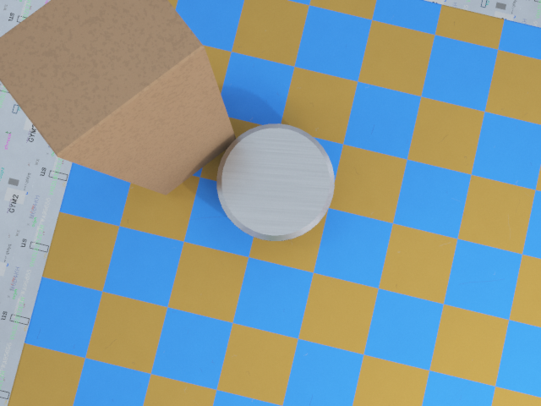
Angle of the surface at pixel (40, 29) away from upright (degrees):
90
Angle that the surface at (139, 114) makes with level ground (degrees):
90
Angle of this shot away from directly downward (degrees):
3
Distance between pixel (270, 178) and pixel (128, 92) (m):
0.16
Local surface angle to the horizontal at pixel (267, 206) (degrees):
0
